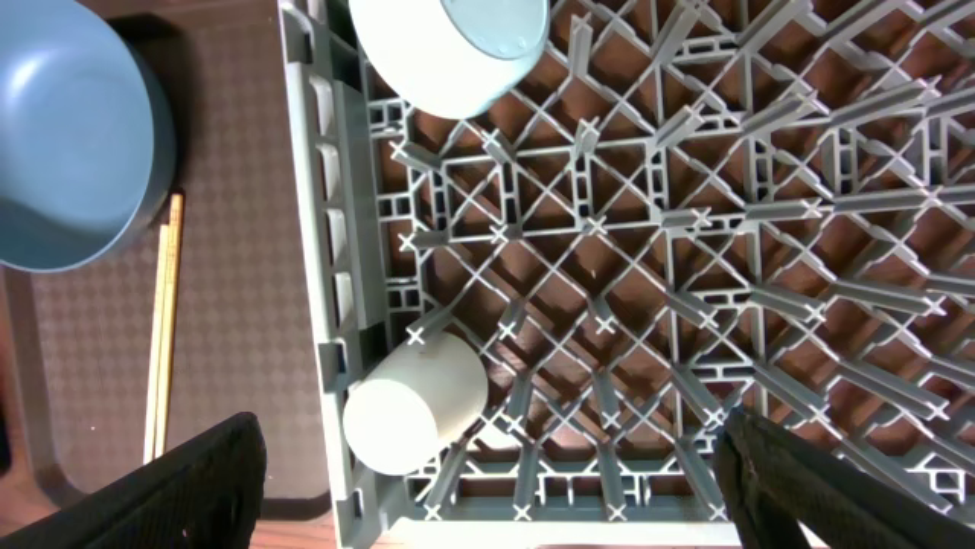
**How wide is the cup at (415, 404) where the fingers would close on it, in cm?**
It measures about 6.3 centimeters.

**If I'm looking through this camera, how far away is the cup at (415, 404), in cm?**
That's 27.7 centimeters.

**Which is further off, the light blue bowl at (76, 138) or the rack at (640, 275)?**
the light blue bowl

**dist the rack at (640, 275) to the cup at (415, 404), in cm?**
Estimated: 17.7 centimeters.

